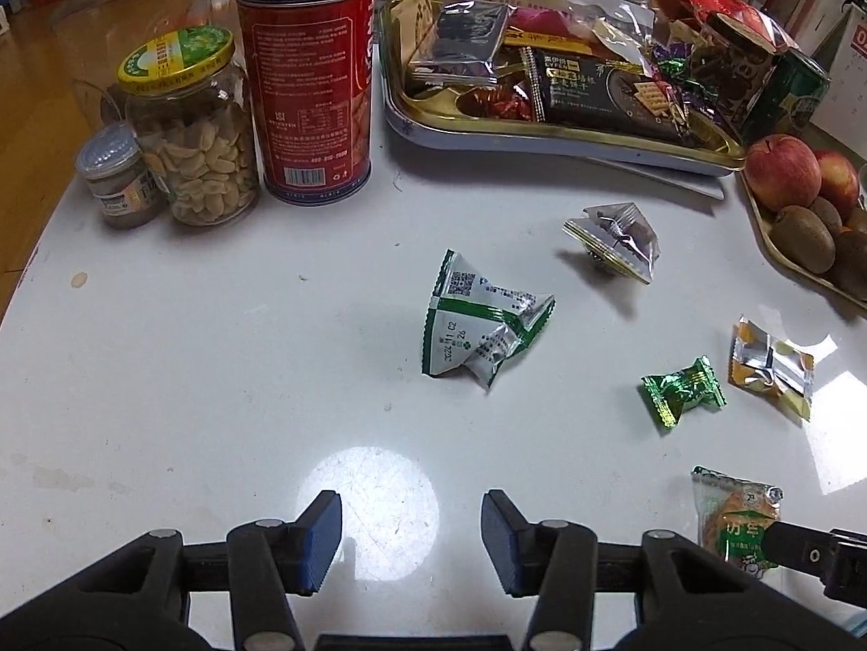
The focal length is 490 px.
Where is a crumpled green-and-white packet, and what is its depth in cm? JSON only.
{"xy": [482, 325], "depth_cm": 23.7}
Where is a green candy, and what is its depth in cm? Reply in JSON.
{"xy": [684, 391], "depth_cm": 24.9}
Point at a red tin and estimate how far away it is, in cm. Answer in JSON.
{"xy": [306, 81], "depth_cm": 21.6}
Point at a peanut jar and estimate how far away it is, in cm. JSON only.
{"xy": [192, 133], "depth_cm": 21.9}
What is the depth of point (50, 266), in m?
0.27
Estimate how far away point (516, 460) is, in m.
0.24
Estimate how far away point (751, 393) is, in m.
0.27
